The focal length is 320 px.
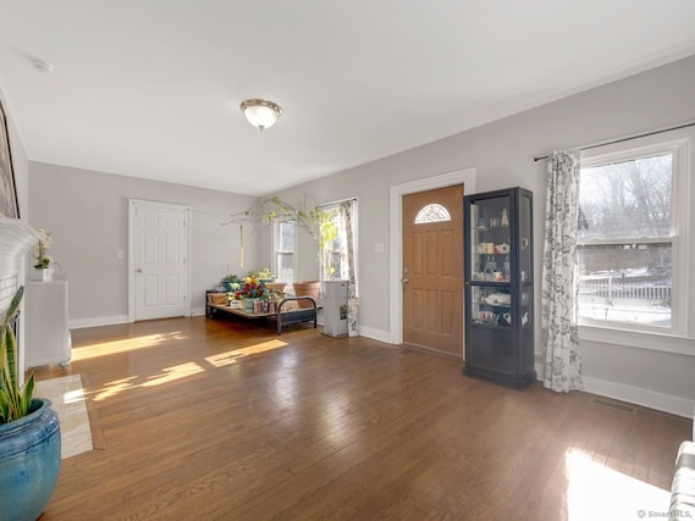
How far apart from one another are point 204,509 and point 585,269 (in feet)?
10.9

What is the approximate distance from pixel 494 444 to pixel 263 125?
127 inches

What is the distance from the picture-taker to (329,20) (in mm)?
2016

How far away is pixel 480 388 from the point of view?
2.91 meters

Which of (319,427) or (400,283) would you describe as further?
(400,283)

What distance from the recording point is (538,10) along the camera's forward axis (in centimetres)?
194

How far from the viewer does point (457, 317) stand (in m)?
3.83

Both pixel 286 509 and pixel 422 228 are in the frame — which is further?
pixel 422 228

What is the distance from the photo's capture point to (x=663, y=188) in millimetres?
2475

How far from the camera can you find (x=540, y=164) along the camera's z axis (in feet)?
9.99

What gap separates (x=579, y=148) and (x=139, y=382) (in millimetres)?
4540

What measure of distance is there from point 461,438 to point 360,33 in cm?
277

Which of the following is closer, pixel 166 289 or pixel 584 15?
pixel 584 15

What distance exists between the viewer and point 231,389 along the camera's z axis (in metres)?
2.89

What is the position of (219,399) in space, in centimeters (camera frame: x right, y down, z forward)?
(-107, 117, 269)

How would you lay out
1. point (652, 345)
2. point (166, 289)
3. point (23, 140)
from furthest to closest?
point (166, 289) > point (23, 140) > point (652, 345)

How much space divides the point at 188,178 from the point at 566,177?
592cm

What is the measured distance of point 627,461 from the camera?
1859 millimetres

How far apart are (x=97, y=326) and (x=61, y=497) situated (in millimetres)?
4792

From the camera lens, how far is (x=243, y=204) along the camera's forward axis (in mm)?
7257

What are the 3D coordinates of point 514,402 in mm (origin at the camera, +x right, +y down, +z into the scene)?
(1383, 1174, 2637)

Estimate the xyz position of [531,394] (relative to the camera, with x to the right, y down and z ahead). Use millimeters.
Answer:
(1601, 1169, 2769)

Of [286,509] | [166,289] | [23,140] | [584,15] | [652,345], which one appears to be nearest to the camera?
[286,509]
